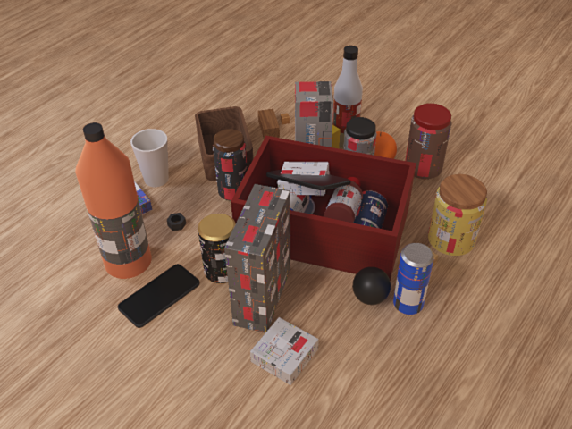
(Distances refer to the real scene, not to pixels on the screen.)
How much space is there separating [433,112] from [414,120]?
42mm

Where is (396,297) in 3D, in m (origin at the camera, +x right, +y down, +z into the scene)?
(0.190, 0.142, 1.147)

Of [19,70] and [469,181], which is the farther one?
[19,70]

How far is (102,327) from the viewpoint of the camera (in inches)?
45.13

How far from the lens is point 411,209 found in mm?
1344

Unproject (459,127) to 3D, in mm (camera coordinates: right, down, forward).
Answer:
(400, -201, 1535)

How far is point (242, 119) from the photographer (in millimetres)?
1456

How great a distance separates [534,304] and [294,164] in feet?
1.651

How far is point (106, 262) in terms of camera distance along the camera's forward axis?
120.4 centimetres

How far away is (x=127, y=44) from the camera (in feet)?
5.945

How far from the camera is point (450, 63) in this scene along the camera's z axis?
5.670ft

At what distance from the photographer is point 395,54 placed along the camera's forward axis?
175.9cm

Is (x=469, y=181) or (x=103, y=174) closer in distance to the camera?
(x=103, y=174)

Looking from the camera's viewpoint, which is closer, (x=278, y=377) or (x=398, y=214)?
(x=278, y=377)

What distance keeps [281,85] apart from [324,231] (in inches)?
24.06

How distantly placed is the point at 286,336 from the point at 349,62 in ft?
1.917

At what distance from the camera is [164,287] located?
3.928ft

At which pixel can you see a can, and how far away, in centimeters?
(413, 278), 108.5 centimeters
